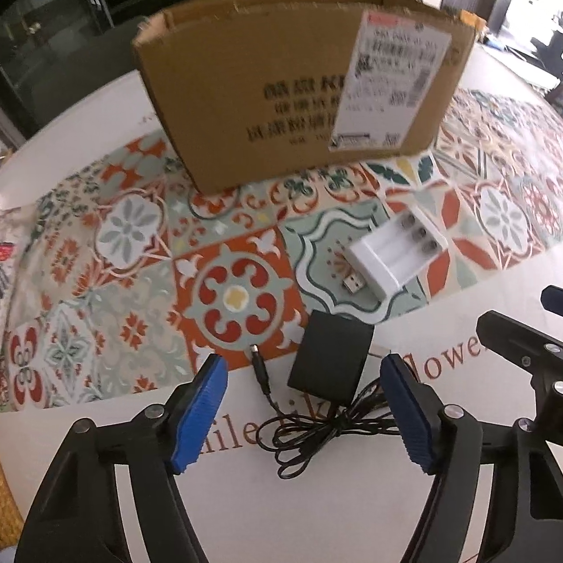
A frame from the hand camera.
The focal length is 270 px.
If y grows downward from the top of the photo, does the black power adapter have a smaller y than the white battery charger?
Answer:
no
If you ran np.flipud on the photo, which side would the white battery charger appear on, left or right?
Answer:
right
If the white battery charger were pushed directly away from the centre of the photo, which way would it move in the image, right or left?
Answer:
right
